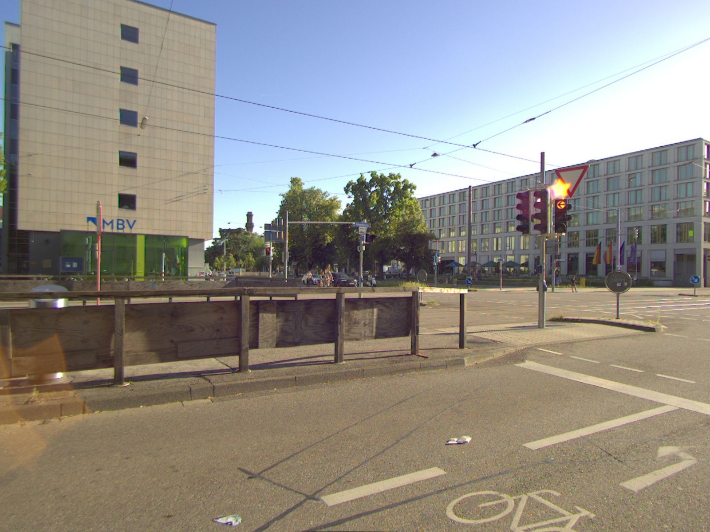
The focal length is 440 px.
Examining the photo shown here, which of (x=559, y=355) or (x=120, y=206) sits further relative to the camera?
(x=120, y=206)

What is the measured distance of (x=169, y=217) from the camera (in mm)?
37074

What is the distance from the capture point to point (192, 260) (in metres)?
38.3

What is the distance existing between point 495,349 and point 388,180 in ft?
199

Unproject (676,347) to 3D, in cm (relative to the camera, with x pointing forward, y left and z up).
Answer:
(873, -635, -156)

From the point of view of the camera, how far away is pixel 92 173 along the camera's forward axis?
34135 mm

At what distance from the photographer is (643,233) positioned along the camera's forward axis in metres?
77.1

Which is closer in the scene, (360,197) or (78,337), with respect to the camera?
(78,337)

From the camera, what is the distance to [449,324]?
37.3 feet

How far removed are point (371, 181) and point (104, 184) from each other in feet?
135

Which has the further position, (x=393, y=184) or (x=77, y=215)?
(x=393, y=184)

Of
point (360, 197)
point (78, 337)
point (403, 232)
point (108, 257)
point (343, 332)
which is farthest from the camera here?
point (360, 197)

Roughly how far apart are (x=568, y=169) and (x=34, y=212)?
118 ft

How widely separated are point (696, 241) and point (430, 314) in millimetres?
76715

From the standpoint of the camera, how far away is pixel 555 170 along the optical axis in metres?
11.1

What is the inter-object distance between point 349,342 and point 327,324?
1790 millimetres

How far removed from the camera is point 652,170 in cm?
7679

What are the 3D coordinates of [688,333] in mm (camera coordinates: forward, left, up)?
(10672, -8064, -1561)

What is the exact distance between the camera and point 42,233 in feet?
107

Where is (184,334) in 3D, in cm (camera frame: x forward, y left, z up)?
(528, 207, -81)

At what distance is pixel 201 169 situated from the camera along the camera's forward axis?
38.5m

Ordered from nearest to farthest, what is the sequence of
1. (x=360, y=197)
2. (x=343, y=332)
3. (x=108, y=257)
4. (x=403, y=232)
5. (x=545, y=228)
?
(x=343, y=332), (x=545, y=228), (x=108, y=257), (x=403, y=232), (x=360, y=197)

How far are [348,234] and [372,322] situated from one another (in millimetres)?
64333
